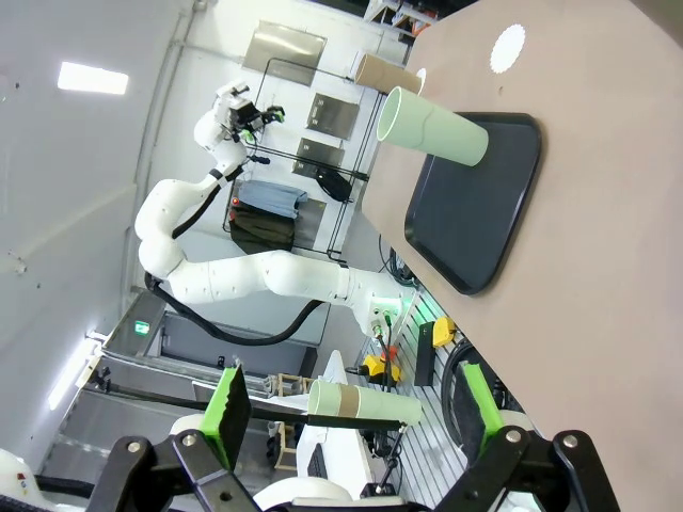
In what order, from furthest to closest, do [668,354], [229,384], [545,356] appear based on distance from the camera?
1. [545,356]
2. [668,354]
3. [229,384]

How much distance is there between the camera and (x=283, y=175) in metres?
4.187

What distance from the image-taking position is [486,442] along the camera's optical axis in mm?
96

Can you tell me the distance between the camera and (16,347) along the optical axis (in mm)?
2032

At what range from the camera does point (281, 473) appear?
3.316 m

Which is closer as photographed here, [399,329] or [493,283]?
[493,283]

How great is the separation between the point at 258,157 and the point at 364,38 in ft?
5.803

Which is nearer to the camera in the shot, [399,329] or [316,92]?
[399,329]

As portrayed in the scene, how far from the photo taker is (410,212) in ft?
2.516

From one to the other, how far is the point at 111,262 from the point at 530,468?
4.448 metres

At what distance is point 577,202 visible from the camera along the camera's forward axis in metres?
0.359

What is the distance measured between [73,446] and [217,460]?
11.948 feet

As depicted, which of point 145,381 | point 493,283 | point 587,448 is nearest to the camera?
point 587,448

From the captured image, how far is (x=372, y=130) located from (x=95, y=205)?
2993 millimetres

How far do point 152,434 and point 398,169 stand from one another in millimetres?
3266

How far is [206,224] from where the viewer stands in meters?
4.227

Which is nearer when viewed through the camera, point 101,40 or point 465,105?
point 465,105

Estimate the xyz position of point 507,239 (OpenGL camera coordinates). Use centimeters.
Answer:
(20.3, 3.5, -45.6)

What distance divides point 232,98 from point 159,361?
145.32 inches

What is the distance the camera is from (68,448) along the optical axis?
2.443 m

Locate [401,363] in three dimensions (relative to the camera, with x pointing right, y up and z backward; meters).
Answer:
(0.146, -0.248, -0.974)

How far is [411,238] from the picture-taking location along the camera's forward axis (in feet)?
2.419

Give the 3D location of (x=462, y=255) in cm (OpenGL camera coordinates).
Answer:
(17.6, 1.8, -56.3)
